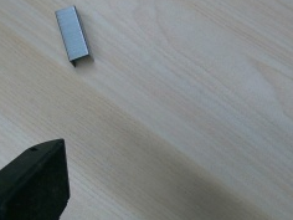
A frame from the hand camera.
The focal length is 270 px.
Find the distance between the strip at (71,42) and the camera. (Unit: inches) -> 6.2
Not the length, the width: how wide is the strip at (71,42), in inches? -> 0.5
